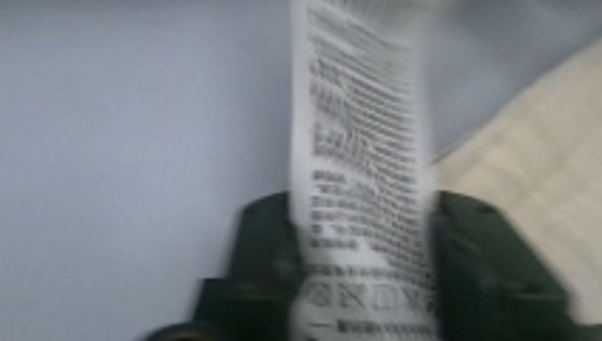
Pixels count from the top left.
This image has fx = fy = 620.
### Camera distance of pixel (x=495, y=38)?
approximately 16.2 cm

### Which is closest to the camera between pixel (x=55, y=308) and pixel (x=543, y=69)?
pixel (x=55, y=308)

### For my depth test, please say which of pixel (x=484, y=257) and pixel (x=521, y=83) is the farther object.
pixel (x=521, y=83)

